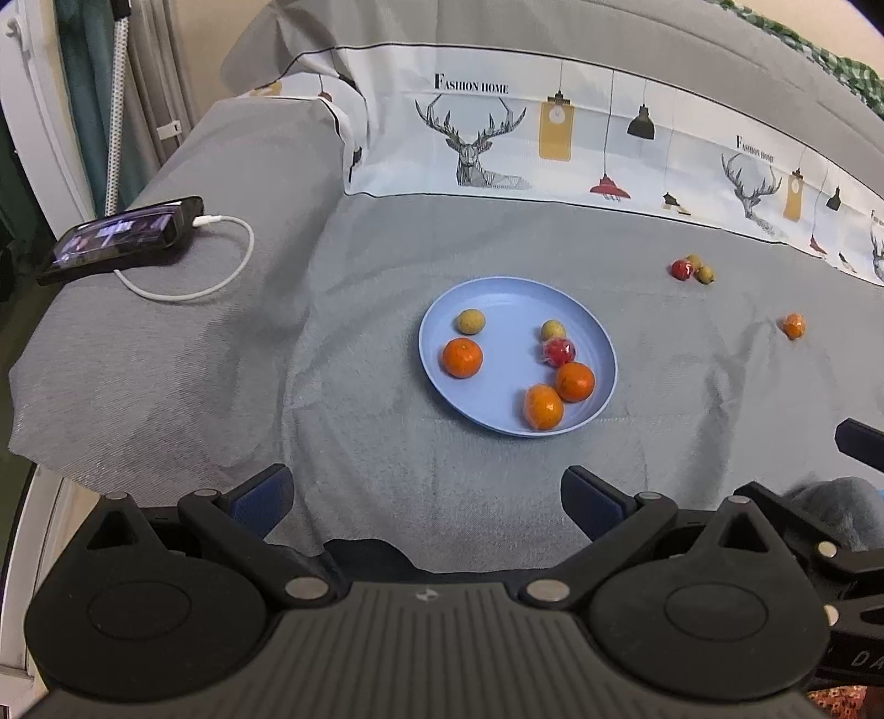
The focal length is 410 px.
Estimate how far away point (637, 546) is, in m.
0.068
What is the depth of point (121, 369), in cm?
19.8
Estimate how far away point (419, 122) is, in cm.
61.2
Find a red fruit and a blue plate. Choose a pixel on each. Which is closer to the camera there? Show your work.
Red fruit: pixel (559, 350), depth ≈ 38.6 cm
Blue plate: pixel (514, 305), depth ≈ 44.2 cm
Comparison: 38.6 < 44.2
Answer: red fruit
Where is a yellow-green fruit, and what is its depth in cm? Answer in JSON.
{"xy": [471, 321], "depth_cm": 41.0}
